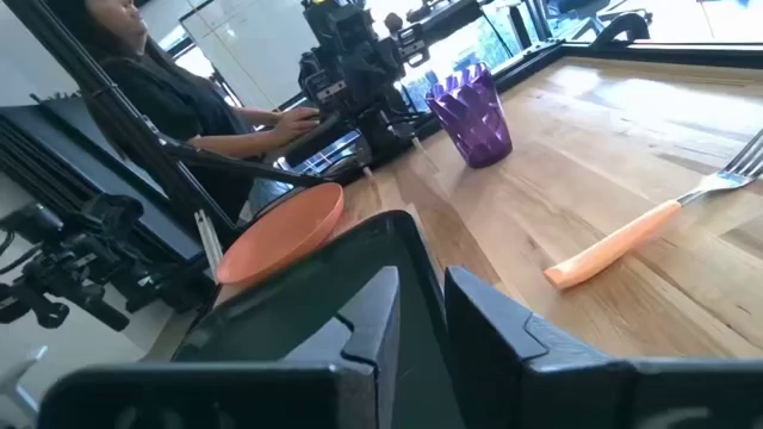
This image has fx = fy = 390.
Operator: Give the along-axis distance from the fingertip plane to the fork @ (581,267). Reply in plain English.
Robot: Projected onto the approach axis, the distance from the fingertips to the fork @ (581,267) comes to 15.5cm.
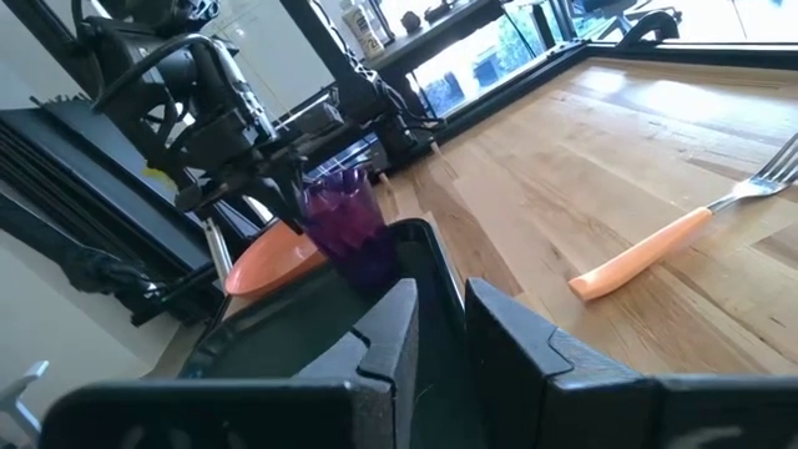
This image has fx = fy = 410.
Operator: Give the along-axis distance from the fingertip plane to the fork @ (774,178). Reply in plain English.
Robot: Projected onto the approach axis, the distance from the fingertips to the fork @ (774,178) comes to 18.4cm.
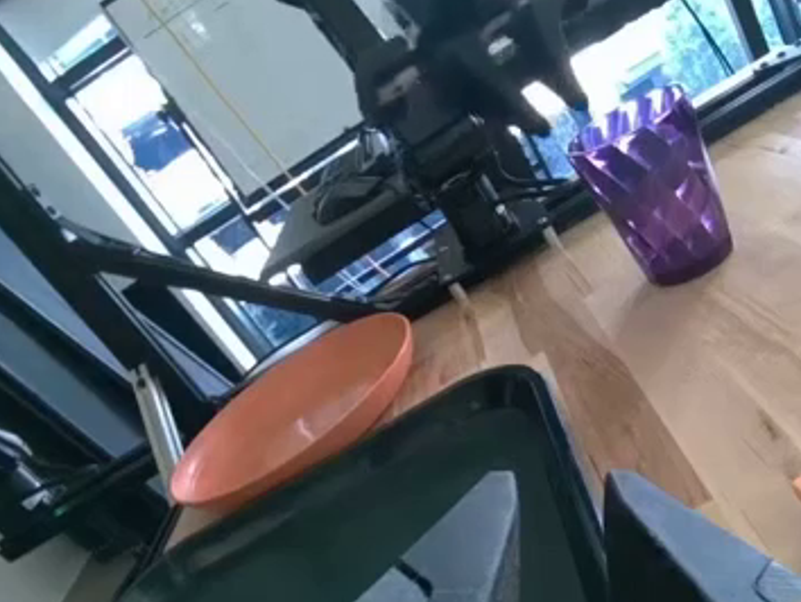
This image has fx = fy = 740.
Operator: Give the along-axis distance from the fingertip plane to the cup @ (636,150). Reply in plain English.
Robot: Projected onto the approach axis, the distance from the fingertips to the cup @ (636,150) comes to 38.9cm.
